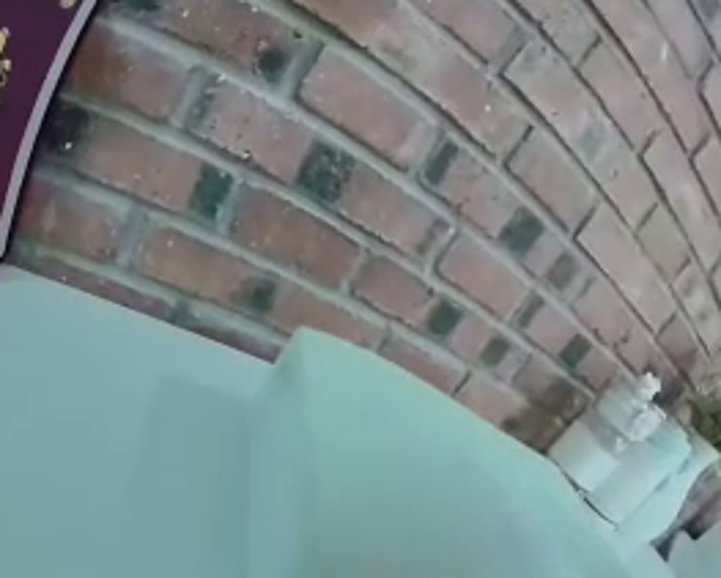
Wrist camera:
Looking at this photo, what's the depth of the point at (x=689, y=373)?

23 in

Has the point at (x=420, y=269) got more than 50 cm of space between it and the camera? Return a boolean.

False

